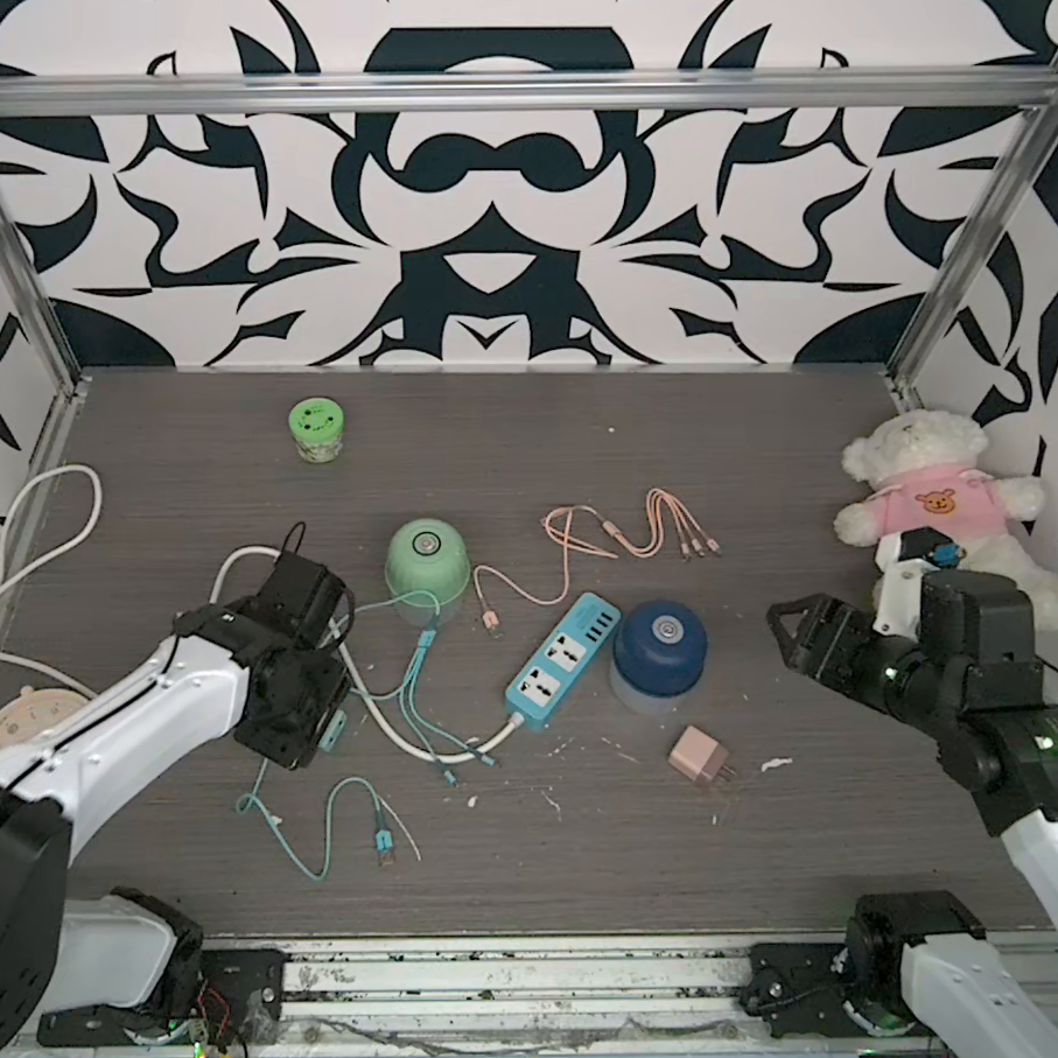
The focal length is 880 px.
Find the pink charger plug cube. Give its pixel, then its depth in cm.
(698, 755), 86.5 cm
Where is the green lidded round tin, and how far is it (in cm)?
(317, 426), 109.9 cm
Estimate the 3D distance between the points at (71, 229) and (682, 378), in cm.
81.7
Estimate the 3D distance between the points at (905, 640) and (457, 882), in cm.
44.6
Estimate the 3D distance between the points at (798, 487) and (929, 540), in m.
0.398
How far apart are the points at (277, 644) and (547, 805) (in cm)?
37.7
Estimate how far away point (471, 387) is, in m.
1.221
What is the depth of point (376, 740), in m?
0.892
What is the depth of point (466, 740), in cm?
89.0
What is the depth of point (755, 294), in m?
1.178
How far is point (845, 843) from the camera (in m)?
0.862
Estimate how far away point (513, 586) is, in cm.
100.4
